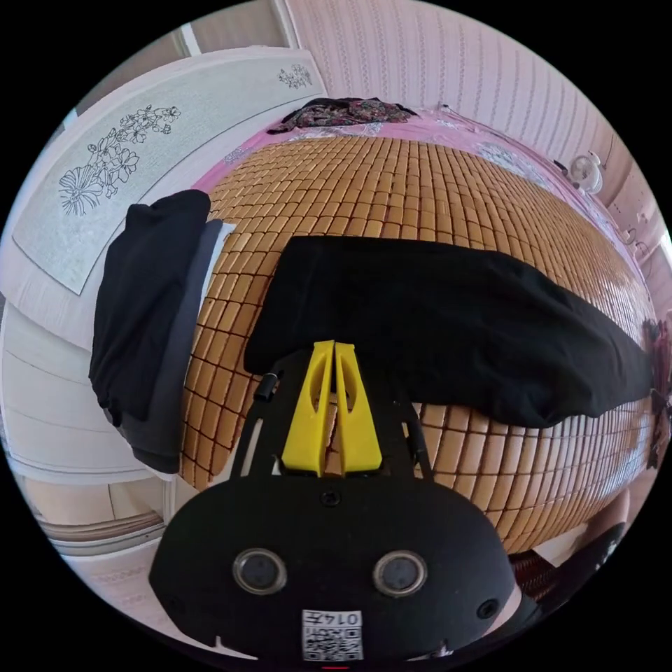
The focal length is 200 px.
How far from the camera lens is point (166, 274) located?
168mm

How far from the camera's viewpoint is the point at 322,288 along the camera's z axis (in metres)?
0.21

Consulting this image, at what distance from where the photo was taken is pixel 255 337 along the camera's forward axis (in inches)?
7.81

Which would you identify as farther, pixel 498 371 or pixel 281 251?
pixel 281 251

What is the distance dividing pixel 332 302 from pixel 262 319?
0.257ft

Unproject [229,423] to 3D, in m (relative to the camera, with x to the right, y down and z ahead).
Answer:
(-0.113, 0.085, 0.177)

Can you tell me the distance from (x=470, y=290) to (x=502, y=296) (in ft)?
0.13

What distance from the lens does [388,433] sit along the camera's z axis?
0.07 meters

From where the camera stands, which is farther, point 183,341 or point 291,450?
point 183,341

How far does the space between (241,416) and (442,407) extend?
0.19m

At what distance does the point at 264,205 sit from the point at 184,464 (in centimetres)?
41.3

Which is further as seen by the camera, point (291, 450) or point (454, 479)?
point (454, 479)

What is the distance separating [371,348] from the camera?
18.1 cm

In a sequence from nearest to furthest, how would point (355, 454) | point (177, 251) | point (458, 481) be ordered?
1. point (355, 454)
2. point (458, 481)
3. point (177, 251)

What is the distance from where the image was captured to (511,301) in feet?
0.55

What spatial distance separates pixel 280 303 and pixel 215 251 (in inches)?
5.35

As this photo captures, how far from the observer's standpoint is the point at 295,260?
22.8 cm

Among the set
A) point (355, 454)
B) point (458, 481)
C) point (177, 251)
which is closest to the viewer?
point (355, 454)

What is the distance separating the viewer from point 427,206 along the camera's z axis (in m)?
0.24

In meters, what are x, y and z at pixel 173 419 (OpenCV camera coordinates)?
(-0.176, 0.083, 0.157)

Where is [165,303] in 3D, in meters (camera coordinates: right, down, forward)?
(-0.197, -0.045, 0.171)

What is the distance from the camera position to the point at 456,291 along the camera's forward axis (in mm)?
187

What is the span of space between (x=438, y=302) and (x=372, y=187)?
0.24 meters
